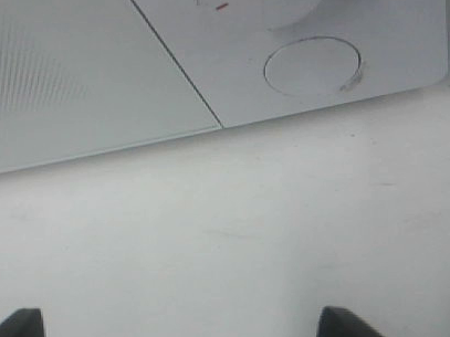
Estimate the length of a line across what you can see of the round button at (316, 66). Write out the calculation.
True size ≈ 3.6 cm
Edges: (263, 70), (359, 63)
Size in pixels = √((359 - 263)² + (70 - 63)²) = 96 px
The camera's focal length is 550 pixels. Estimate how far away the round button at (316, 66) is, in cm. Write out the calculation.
Depth = focal length · true size / size in pixels = 550 · 3.6 / 96 = 20.6 cm
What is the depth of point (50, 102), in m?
0.243
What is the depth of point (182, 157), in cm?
27.9
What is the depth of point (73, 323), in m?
0.265
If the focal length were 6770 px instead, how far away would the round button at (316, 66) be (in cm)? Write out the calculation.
Depth = focal length · true size / size in pixels = 6770 · 3.6 / 96 = 253.9 cm
